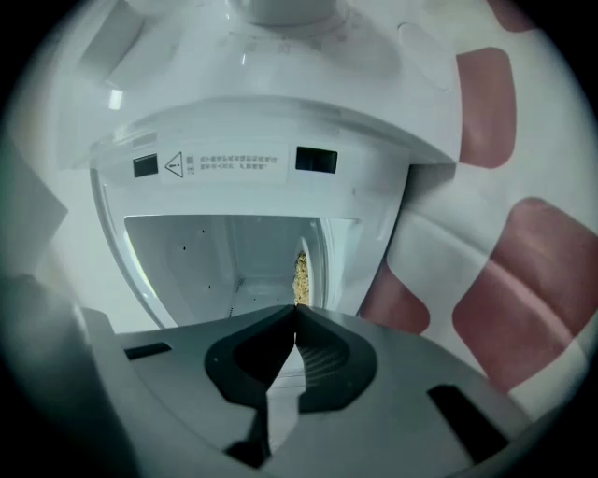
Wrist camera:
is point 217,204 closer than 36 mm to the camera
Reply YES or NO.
NO

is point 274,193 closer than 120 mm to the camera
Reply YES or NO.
YES

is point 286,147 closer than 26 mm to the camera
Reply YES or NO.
NO

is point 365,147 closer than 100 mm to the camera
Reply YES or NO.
YES

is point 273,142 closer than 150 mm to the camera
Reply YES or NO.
YES

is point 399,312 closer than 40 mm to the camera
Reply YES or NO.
NO

